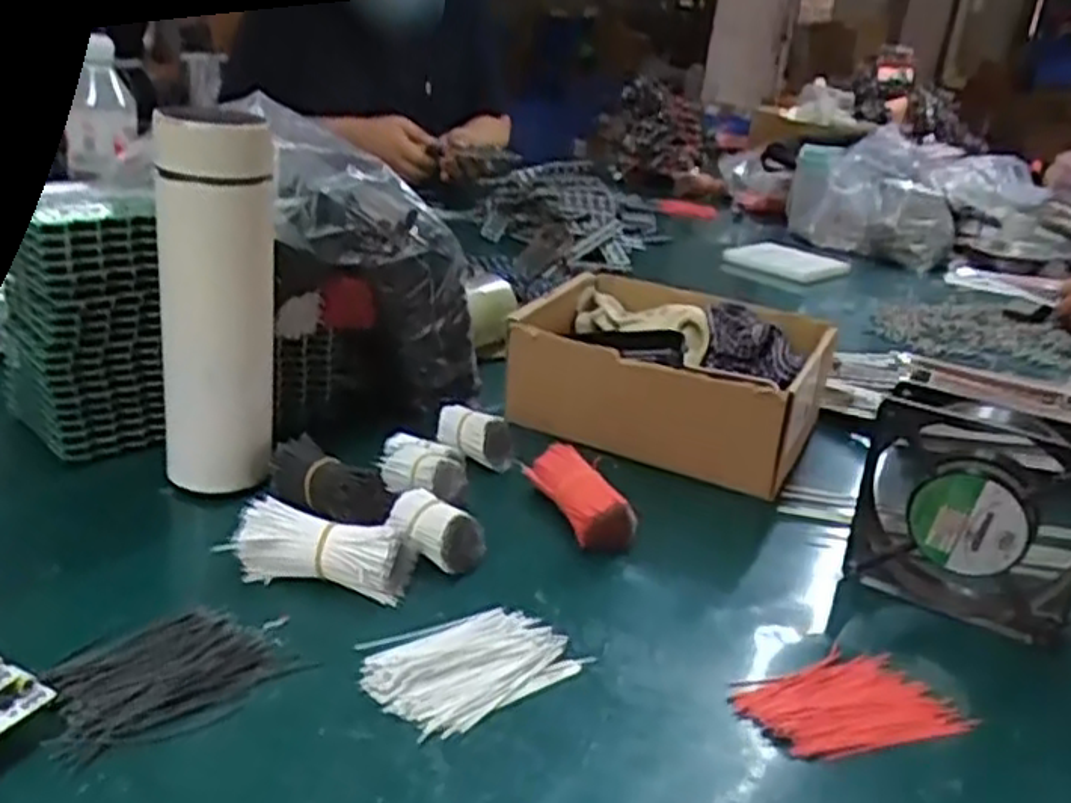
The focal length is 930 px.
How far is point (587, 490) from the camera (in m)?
0.577
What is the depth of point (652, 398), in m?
0.682
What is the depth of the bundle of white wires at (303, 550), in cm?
50.8
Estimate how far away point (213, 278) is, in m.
0.525
